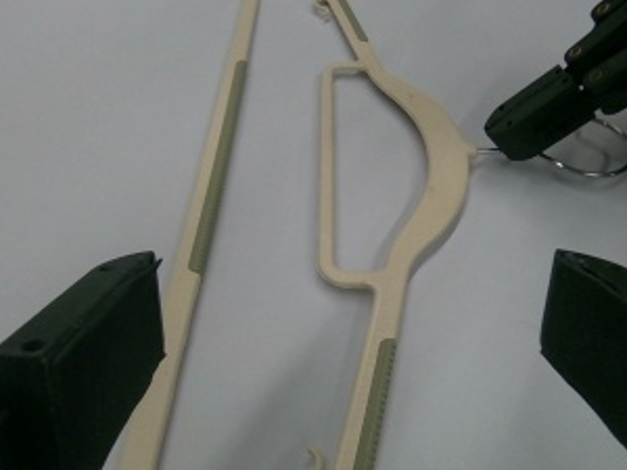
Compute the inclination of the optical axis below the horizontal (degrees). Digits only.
51
